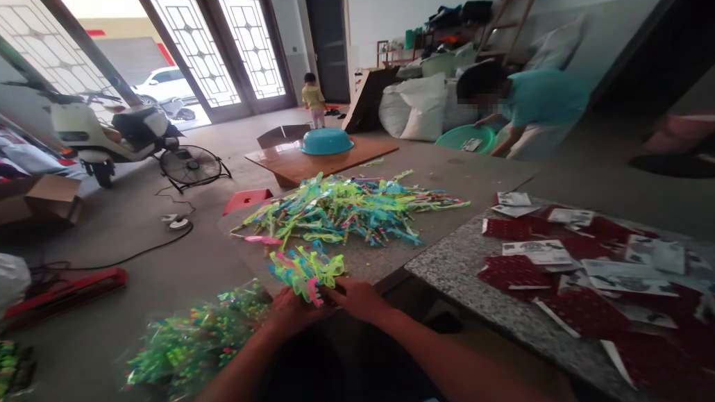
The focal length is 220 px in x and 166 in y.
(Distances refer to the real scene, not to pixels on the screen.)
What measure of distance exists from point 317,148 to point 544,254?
1159 mm

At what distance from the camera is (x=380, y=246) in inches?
24.56

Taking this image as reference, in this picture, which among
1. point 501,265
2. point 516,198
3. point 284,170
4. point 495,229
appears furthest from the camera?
point 284,170

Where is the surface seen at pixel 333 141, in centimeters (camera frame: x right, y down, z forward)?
(-14.5, -44.8, 131.6)

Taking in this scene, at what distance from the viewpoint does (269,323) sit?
1.229 ft

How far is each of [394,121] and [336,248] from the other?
2.74 meters

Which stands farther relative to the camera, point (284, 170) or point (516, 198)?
point (284, 170)

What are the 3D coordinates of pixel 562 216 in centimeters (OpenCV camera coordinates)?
(57.8, 6.3, 68.1)

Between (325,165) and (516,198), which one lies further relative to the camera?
(325,165)

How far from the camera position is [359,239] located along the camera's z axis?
642 mm

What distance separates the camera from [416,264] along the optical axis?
0.56m

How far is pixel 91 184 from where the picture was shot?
2.11 metres

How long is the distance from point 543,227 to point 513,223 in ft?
0.24

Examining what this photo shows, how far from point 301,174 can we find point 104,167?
252.8 centimetres

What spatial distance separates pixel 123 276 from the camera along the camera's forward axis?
1034mm

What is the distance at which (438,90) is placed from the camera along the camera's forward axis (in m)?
2.44

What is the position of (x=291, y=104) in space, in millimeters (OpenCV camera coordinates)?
(-1608, -3038, 5523)

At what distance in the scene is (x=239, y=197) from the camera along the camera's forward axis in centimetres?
125.8

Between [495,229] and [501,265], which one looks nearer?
[501,265]

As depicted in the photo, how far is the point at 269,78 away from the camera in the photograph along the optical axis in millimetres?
4876

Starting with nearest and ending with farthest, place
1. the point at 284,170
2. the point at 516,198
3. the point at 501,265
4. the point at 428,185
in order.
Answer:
1. the point at 501,265
2. the point at 516,198
3. the point at 428,185
4. the point at 284,170

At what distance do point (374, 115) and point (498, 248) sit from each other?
295.8 cm

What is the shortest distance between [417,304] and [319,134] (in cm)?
127.3
